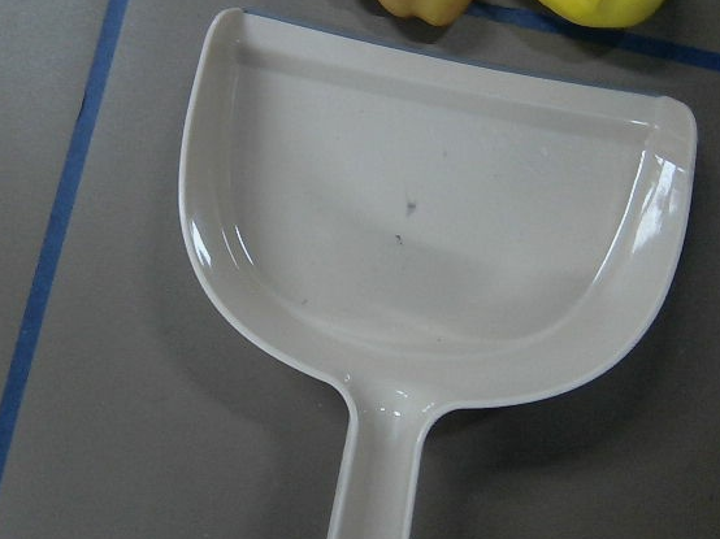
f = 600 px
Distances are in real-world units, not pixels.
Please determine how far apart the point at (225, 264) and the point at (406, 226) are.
Approx. 9 centimeters.

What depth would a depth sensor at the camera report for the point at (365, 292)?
Approx. 30 centimeters.

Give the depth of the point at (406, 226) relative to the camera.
Approx. 30 centimeters.

